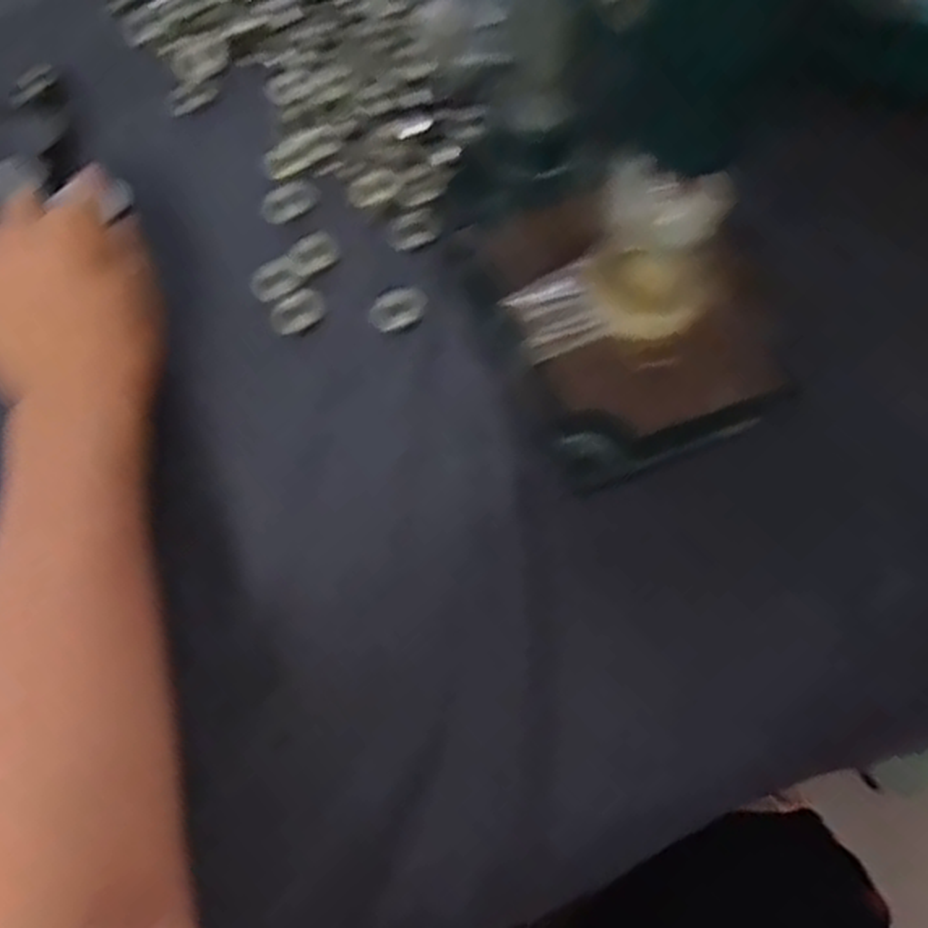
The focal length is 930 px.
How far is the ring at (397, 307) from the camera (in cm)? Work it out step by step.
Edge pixels: (369, 310), (425, 310)
Physical size ~ 2.6 cm
Size in pixels = 425 - 369 = 56 px
Distance = focal length * physical size / size in pixels = 930 * 2.6 / 56 = 43.2 cm
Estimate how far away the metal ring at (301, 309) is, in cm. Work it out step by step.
Edge pixels: (272, 327), (324, 299)
Physical size ~ 2.7 cm
Size in pixels = sqrt((324 - 272)**2 + (327 - 299)**2) = 59 px
Distance = focal length * physical size / size in pixels = 930 * 2.7 / 59 = 42.6 cm
